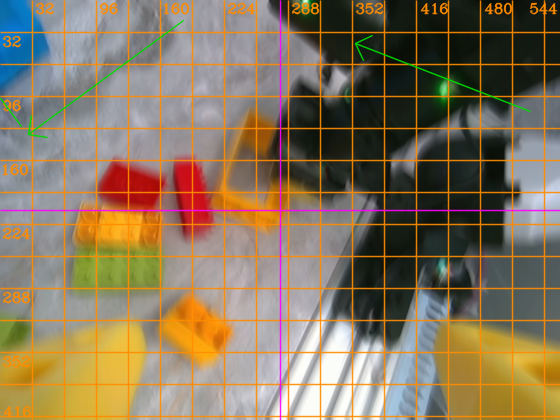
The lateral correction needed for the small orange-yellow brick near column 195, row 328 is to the left.
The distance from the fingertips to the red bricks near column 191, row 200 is 218 millimeters.
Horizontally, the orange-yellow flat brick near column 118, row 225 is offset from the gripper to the left.
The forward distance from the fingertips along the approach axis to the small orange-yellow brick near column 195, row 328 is 127 millimeters.
